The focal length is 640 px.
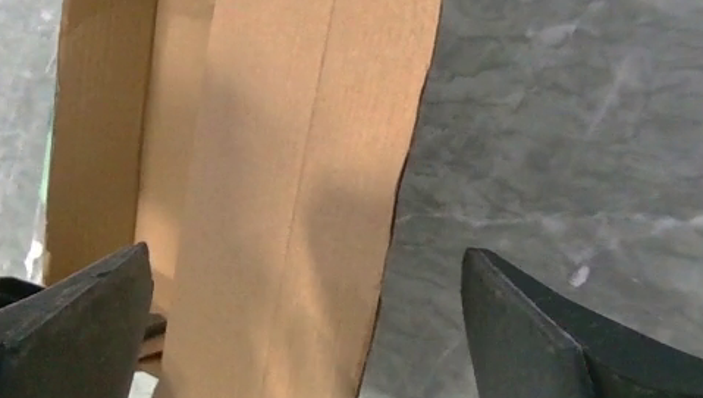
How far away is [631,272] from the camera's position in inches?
8.39

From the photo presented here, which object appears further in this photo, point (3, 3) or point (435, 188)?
point (3, 3)

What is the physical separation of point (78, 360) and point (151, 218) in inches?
10.02

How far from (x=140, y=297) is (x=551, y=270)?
148mm

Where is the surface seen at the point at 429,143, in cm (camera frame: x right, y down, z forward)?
(3.0, -2.2, 25.2)

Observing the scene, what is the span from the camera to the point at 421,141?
254 millimetres

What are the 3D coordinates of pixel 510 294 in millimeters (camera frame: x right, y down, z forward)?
(27, 16, 110)

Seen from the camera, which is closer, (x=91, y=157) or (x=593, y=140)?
(x=593, y=140)

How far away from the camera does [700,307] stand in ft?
0.665

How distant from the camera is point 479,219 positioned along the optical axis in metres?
0.243

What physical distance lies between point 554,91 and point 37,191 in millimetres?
353

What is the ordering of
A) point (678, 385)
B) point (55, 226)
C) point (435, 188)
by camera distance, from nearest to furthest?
point (678, 385) < point (435, 188) < point (55, 226)

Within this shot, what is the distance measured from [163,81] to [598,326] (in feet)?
0.939

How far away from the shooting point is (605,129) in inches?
8.41

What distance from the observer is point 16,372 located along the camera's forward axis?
0.084 m

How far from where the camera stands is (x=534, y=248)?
23.1 cm

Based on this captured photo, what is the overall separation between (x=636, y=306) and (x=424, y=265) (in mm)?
79

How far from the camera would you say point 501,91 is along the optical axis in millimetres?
233

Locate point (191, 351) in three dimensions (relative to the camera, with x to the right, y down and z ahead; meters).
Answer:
(-0.059, 0.056, 0.235)

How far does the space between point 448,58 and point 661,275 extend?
107 mm

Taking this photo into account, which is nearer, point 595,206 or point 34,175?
point 595,206

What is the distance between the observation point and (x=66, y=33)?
30.0cm

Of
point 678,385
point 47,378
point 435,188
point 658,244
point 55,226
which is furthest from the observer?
point 55,226
